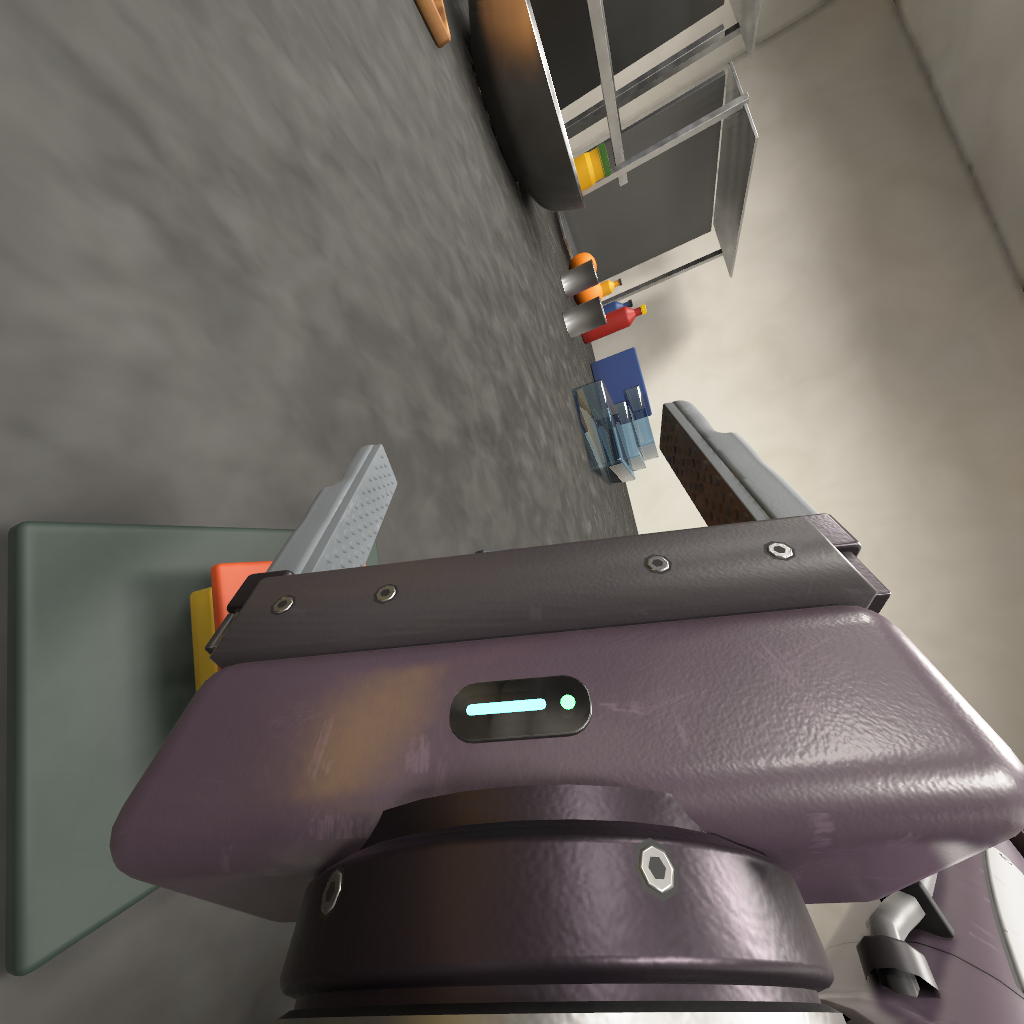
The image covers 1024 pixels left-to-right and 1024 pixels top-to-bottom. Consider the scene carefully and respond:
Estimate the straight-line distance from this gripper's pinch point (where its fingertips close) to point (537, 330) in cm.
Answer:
84.9

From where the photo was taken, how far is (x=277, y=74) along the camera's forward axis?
28.9 cm

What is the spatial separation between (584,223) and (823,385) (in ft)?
5.715

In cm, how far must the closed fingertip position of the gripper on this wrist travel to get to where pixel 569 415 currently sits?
90.1

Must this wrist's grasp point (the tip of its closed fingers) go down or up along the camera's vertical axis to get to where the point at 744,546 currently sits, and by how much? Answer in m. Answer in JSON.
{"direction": "down", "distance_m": 0.033}

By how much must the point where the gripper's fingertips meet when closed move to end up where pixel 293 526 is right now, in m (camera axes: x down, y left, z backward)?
(0.035, 0.121, -0.050)

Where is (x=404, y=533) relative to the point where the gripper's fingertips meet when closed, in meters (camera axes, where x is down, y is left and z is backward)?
(0.043, 0.084, -0.134)

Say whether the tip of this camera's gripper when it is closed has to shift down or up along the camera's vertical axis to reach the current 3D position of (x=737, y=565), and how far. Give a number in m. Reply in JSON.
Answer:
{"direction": "down", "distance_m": 0.036}

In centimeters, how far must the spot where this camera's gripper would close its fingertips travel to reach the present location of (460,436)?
26.9

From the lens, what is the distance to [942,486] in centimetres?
218.7

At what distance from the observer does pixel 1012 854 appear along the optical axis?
17.9 cm

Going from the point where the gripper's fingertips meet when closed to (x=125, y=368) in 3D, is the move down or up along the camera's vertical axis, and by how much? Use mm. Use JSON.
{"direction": "up", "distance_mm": 31}

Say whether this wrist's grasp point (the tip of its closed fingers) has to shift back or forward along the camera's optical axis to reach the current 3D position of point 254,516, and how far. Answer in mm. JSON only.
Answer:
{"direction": "forward", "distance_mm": 32}

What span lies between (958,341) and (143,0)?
11.189 ft

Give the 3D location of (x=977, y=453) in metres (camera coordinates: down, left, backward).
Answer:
(-0.317, -2.520, -2.140)

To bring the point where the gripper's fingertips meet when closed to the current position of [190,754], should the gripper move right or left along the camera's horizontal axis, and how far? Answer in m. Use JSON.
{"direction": "left", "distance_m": 0.049}

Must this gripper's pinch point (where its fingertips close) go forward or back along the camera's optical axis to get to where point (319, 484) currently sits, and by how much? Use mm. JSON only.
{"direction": "forward", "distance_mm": 72}

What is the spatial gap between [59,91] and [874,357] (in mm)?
3283

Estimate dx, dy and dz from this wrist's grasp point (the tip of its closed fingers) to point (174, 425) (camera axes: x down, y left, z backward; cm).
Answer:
(-1.0, 14.9, -0.9)

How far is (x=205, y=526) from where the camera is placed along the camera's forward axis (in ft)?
0.543
